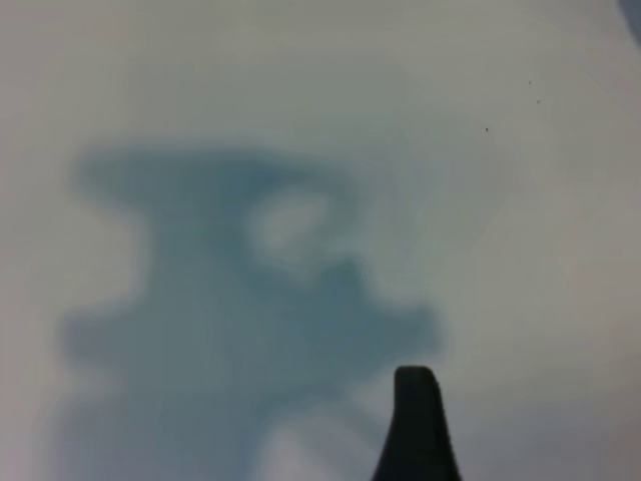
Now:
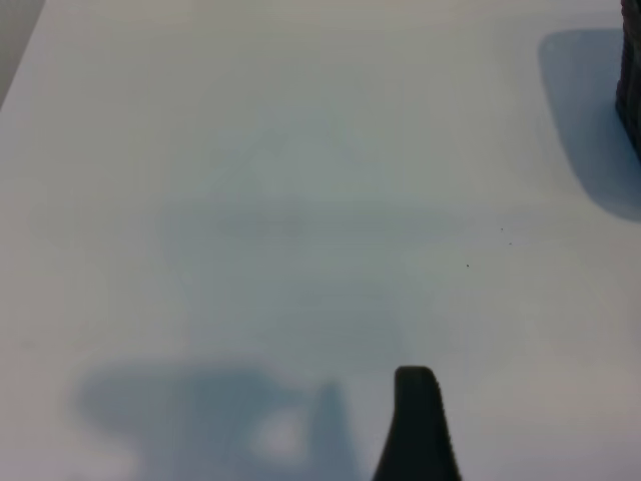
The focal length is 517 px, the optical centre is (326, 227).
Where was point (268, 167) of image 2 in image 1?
[254, 48]
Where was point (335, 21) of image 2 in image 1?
out of view
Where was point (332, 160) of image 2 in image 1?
[334, 39]
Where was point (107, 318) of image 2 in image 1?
[71, 245]
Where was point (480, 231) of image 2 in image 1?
[513, 138]
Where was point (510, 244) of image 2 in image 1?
[548, 154]
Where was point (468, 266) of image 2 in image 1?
[495, 182]
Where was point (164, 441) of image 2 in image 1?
[149, 386]
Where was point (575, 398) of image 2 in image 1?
[602, 339]
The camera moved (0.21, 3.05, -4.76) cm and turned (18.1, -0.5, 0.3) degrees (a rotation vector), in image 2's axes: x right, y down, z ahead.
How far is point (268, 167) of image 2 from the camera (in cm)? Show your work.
Match in image 1: (254, 48)
Lens distortion: small
Corrected for the turn = (254, 48) rotated by (-18.1, 0.5, -0.3) degrees = (262, 218)
Disparity in y = 218 − 167 = 51 px
Pixels from centre = 218 − 227 = -9 px
Depth = (focal length × move down − pixels from centre × move ahead) ÷ disparity = (517 × 3.05 − (-9) × (-4.76)) ÷ 51 = (1576.85 − 42.84) ÷ 51 = 1534.01 ÷ 51 = 30.1 cm
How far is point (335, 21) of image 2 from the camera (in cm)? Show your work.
Match in image 1: out of view, so can't triangulate
Depth ≈ 37.0 cm
